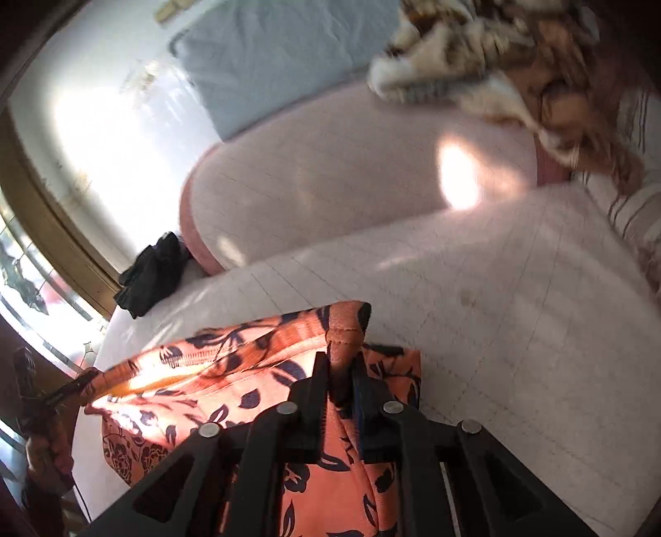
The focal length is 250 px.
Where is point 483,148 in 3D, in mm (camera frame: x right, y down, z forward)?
(213, -200, 277)

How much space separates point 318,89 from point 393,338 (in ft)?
1.420

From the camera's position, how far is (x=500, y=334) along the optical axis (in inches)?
7.76

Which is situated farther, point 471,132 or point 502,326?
point 471,132

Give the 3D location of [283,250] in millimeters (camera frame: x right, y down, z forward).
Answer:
(-88, -67, 432)

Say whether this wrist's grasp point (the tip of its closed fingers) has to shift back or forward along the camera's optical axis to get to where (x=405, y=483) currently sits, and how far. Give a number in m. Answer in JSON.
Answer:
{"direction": "back", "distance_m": 0.083}

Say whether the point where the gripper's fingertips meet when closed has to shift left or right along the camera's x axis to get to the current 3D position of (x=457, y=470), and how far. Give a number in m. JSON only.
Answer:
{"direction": "right", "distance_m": 0.035}

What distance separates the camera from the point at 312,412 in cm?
7.7

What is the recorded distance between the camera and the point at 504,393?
0.165 m

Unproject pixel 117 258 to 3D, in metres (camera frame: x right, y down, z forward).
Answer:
(-1.113, -0.155, 0.942)

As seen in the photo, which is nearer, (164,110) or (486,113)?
(486,113)

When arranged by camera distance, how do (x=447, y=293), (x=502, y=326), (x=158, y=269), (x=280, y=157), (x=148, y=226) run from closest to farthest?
(x=502, y=326) → (x=447, y=293) → (x=280, y=157) → (x=158, y=269) → (x=148, y=226)

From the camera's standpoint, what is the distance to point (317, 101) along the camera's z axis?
34.3cm

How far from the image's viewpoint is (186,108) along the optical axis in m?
0.478

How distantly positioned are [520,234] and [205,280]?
0.557 m

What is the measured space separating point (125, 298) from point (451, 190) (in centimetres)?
74.0

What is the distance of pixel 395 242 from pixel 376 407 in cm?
28.8

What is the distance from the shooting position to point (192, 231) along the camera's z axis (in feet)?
1.476

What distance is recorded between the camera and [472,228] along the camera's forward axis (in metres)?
0.296

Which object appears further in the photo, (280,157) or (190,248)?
(190,248)

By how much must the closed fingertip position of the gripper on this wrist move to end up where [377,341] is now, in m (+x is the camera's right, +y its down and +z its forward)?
(0.043, 0.017, 0.122)

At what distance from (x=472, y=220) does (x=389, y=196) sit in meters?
0.126

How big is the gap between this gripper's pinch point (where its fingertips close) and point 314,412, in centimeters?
5.3

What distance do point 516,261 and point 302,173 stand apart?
31.9 centimetres

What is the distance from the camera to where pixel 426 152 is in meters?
0.303

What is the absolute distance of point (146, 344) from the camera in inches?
16.11

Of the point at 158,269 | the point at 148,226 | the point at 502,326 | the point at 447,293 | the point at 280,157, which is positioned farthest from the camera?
the point at 148,226
